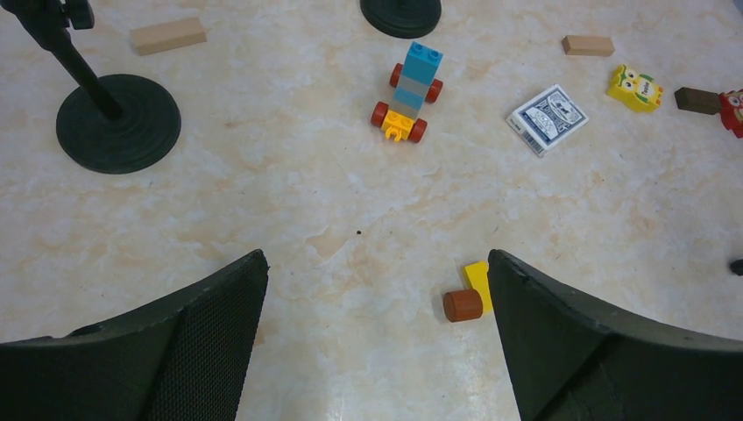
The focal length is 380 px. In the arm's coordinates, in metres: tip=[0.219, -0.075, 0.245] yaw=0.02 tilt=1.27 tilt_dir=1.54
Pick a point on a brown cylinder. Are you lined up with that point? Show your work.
Brown cylinder: pixel (463, 302)
Going straight down, the gripper lands at: (337, 324)
Offset right in the picture ≈ 0.117 m
Offset up in the picture ≈ 0.020 m
Picture right, in the arm's axes = (cos(yaw), sin(yaw)) = (cos(0.02), sin(0.02)) = (1.000, 0.020)
Picture up, in the arm's axes = (-sin(yaw), cos(yaw)) = (-0.020, 1.000)
Move = offset right × picture right + offset up × picture up = 0.117 × (1.000, 0.020) + 0.020 × (-0.020, 1.000) = (0.117, 0.022) m
New position = tip + move = (0.219, -0.075) + (0.117, 0.022) = (0.336, -0.053) m
Distance to move = √(0.117² + 0.022²) = 0.119 m
Lined up (within 0.02 m)? 0.119 ≥ 0.02, so no
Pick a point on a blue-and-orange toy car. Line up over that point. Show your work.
Blue-and-orange toy car: pixel (416, 87)
Going straight down, the gripper lands at: (337, 324)
Offset right in the picture ≈ 0.064 m
Offset up in the picture ≈ 0.220 m
Picture right, in the arm's axes = (cos(yaw), sin(yaw)) = (cos(0.02), sin(0.02)) = (1.000, 0.020)
Picture up, in the arm's axes = (-sin(yaw), cos(yaw)) = (-0.020, 1.000)
Move = offset right × picture right + offset up × picture up = 0.064 × (1.000, 0.020) + 0.220 × (-0.020, 1.000) = (0.060, 0.221) m
New position = tip + move = (0.219, -0.075) + (0.060, 0.221) = (0.279, 0.146) m
Distance to move = √(0.060² + 0.221²) = 0.229 m
Lined up before the move (within 0.02 m)? 0.229 ≥ 0.02, so no
